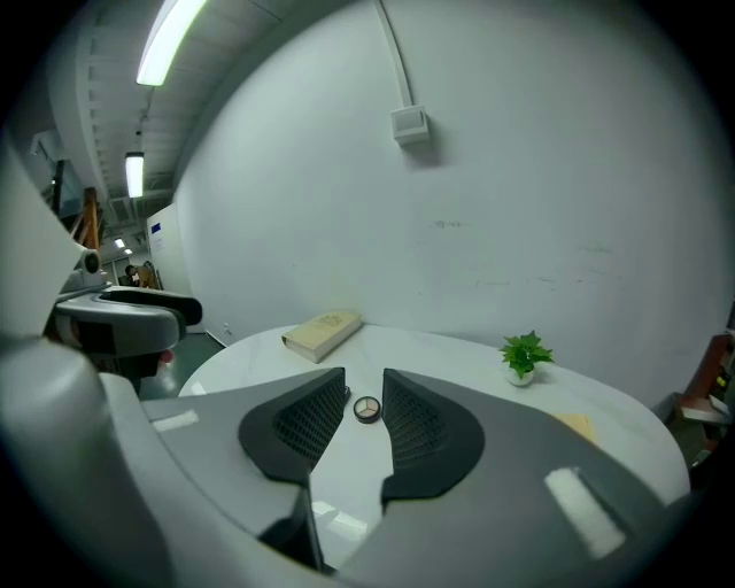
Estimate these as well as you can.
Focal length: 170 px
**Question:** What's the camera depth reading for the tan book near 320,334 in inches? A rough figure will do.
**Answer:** Its depth is about 19 inches.

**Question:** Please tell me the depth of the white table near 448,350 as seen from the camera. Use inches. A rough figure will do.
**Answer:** I'd estimate 17 inches.

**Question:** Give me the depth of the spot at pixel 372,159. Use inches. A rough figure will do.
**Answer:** It's roughly 17 inches from the lens.

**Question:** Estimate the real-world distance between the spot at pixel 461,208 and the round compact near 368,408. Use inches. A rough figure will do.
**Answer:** I'd say 19 inches.

